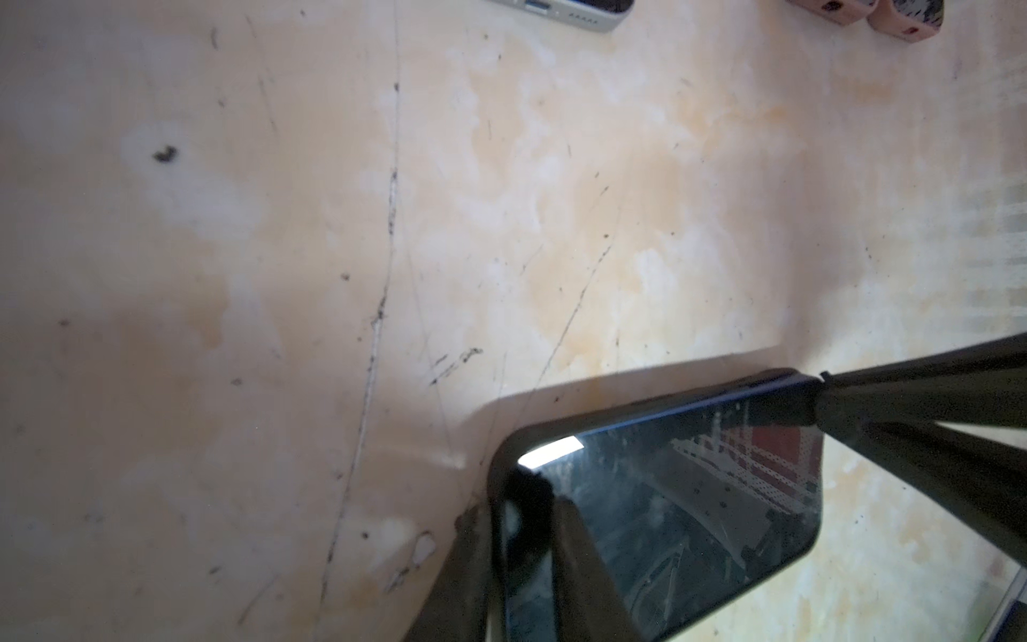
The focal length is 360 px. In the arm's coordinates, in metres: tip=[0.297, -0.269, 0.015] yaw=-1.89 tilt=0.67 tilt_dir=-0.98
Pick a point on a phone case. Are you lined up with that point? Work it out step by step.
Phone case: pixel (500, 461)
Spot straight below the gripper: (517, 527)
Gap right in the picture ~ -0.003 m
Gap up in the picture ~ 0.016 m
Picture right, in the arm's axes = (cos(yaw), sin(yaw)) = (cos(-1.89), sin(-1.89)) = (-0.314, -0.949)
Picture up, in the arm's axes = (-sin(yaw), cos(yaw)) = (0.949, -0.314)
Move = gap right * picture right + gap up * picture up = -0.003 * (-0.314, -0.949) + 0.016 * (0.949, -0.314) = (0.016, -0.002) m
New position = tip + move = (0.297, -0.269) + (0.016, -0.002) = (0.313, -0.271) m
Distance to move = sqrt(0.016**2 + (-0.002)**2) = 0.016 m
Lined up (within 0.02 m)? 0.016 < 0.02, so yes
